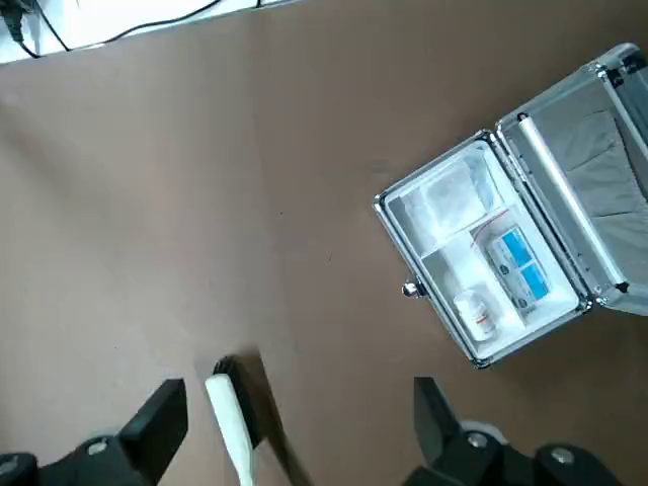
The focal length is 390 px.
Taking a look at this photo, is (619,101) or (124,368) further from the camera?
(124,368)

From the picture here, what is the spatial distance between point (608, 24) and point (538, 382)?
0.519 meters

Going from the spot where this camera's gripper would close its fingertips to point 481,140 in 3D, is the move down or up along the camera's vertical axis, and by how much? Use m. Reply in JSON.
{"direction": "up", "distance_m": 0.177}

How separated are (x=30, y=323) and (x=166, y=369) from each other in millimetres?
241

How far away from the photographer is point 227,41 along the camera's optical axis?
58.0cm

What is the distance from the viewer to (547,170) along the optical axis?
1.451 feet

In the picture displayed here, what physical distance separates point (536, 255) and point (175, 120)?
0.544 m

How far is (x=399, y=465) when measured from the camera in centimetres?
61.6

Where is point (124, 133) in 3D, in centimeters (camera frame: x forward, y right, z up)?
(60.4, -31.2, 17.3)

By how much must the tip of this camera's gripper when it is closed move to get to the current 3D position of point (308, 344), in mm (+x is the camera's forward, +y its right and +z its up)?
(455, -18, -101)

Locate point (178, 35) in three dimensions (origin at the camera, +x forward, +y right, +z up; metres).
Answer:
(0.585, -0.221, 0.314)

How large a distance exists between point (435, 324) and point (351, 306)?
130mm

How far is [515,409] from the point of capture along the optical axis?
1.948 ft

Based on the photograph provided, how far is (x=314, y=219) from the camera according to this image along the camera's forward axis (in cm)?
59.3

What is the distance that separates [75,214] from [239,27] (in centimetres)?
38.8

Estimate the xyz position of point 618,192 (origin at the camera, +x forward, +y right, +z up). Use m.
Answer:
(0.370, 0.279, 0.049)

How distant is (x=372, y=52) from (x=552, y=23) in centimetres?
25.3

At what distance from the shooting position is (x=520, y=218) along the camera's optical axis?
0.482 meters

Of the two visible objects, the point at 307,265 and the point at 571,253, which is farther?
the point at 307,265

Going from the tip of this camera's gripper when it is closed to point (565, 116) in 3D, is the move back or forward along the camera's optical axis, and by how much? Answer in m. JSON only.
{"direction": "forward", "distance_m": 0.225}

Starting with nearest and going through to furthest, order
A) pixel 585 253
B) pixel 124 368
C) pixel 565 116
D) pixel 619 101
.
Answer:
pixel 619 101, pixel 565 116, pixel 585 253, pixel 124 368

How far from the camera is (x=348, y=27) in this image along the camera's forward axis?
565 mm

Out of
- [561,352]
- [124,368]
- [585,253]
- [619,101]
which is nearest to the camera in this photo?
[619,101]

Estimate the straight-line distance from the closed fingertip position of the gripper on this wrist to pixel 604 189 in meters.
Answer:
0.381

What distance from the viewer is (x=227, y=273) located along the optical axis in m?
0.611

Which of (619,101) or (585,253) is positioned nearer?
(619,101)

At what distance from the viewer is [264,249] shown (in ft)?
1.978
